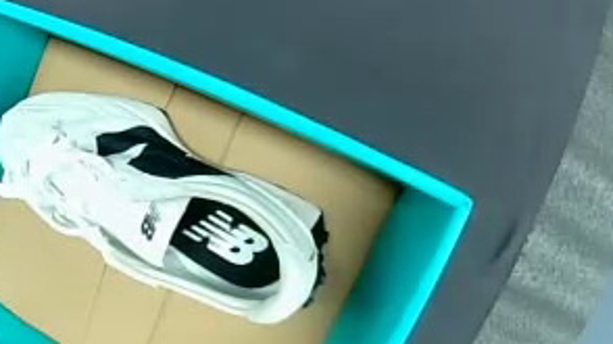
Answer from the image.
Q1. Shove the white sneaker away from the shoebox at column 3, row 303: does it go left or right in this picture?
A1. right

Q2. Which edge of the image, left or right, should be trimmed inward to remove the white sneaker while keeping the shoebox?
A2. right

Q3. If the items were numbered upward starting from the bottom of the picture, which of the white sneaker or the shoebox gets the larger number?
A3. the white sneaker

